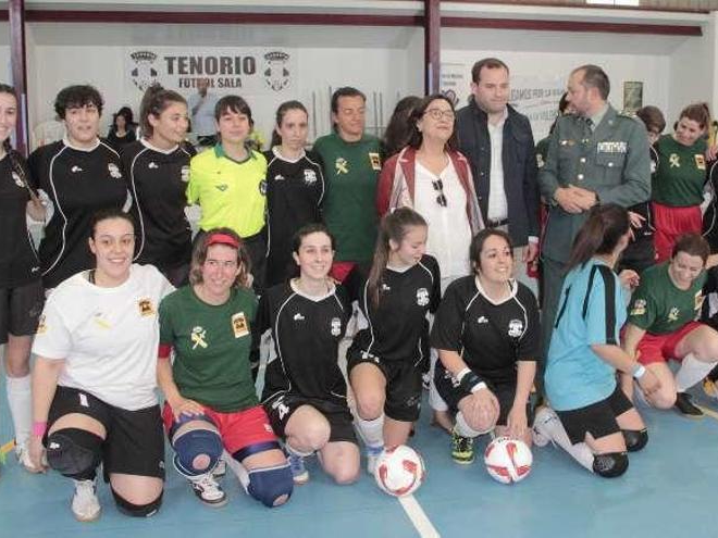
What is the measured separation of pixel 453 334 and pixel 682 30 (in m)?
14.6

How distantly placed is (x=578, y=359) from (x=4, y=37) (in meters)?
13.6

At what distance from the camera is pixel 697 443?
13.8ft

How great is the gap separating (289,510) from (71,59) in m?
13.1

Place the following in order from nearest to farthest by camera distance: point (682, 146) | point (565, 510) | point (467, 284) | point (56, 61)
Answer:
point (565, 510) → point (467, 284) → point (682, 146) → point (56, 61)

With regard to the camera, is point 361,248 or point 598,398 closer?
point 598,398

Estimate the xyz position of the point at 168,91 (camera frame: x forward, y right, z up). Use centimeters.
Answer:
(438, -99, 92)

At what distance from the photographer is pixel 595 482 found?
3769 millimetres

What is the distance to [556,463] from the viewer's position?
4.03 metres

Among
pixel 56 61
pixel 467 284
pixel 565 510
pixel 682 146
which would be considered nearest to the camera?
pixel 565 510

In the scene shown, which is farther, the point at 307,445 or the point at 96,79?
the point at 96,79

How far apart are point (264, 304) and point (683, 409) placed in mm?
2493

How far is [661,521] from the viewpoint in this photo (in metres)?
3.33

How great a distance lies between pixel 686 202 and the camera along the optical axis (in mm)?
5820

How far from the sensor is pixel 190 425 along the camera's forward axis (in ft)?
11.8

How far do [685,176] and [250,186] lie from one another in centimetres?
316

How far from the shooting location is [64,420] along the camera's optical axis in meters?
3.53

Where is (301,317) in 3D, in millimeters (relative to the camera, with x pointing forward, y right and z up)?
(3924, -267, -230)

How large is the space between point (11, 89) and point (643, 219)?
354cm

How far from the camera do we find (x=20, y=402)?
13.5 feet

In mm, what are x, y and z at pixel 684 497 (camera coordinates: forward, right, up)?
(3552, 1419, -996)

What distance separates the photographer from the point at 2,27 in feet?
48.0
